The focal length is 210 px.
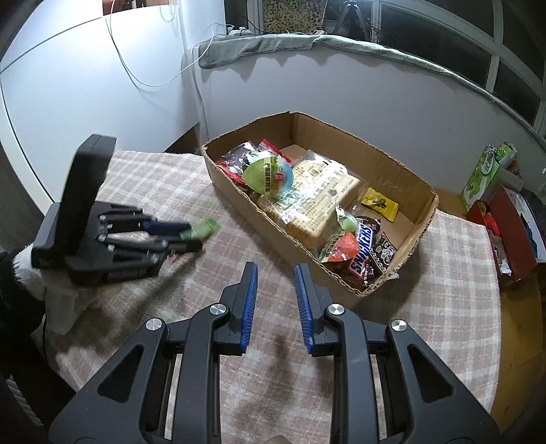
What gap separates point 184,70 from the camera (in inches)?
22.56

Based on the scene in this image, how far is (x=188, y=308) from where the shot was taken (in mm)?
181

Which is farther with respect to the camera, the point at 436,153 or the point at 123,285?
the point at 436,153

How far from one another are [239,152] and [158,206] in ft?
0.461

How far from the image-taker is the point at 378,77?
45.2 cm

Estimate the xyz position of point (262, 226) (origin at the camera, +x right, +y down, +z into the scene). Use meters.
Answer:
(-0.011, 0.010, 0.196)

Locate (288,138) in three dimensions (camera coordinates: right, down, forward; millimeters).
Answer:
(25, -131, 341)

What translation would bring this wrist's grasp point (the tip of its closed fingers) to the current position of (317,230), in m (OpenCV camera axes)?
(0.039, -0.023, 0.062)

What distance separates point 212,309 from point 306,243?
0.439ft

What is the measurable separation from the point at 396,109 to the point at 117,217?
2.304 feet

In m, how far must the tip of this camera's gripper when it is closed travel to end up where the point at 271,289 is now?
0.073

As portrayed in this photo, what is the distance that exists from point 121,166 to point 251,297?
1.443ft

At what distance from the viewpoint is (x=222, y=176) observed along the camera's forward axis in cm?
21.6

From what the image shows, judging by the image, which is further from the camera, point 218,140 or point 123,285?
point 218,140

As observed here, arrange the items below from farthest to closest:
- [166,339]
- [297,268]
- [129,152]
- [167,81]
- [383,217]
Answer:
[167,81], [129,152], [383,217], [297,268], [166,339]

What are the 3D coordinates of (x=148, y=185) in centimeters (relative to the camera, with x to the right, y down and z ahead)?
(-20.8, -5.0, 30.5)

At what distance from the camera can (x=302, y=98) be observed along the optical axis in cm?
58.3

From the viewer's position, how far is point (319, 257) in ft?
0.631

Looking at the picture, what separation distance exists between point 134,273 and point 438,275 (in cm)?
30.5

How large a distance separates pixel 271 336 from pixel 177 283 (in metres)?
0.110

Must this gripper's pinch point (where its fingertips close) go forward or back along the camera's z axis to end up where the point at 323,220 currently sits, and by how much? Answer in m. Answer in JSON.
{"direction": "forward", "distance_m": 0.067}

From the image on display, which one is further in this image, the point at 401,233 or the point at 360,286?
the point at 401,233

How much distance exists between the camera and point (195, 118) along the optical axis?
73.5 cm

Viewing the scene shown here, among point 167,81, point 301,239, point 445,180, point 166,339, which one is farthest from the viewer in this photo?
point 445,180

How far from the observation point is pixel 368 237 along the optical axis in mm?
194

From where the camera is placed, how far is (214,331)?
0.069 metres

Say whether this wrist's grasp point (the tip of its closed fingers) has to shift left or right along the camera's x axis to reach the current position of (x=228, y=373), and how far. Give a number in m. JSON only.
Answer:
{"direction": "left", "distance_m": 0.040}
